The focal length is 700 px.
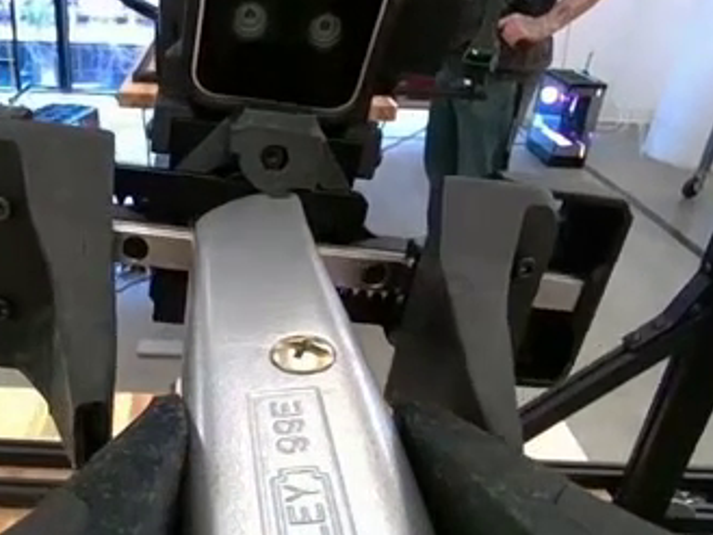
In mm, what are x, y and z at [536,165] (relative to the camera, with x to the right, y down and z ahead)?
(1065, -613, 4581)

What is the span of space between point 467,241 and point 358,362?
0.062 meters

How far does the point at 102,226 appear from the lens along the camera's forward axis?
0.132 meters

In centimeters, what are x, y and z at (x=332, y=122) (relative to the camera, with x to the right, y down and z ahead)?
(-0.7, -3.9, 19.2)

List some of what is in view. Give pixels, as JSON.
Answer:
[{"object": "person", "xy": [553, 3]}]

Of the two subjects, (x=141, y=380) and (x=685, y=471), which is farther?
(x=141, y=380)

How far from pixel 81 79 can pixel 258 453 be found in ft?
16.345

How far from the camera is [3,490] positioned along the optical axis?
1.939ft

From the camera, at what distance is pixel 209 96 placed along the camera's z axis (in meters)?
0.181

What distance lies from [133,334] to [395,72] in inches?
96.15

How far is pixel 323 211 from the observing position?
0.594 feet

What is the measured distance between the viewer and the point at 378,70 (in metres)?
0.187

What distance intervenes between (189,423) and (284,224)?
2.34 inches

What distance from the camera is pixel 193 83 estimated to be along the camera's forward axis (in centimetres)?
18.0

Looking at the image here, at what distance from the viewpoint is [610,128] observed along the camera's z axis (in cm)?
513.3

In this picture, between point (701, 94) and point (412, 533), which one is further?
point (701, 94)

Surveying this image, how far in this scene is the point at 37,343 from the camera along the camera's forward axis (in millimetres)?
149

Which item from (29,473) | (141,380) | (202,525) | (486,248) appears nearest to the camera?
(202,525)
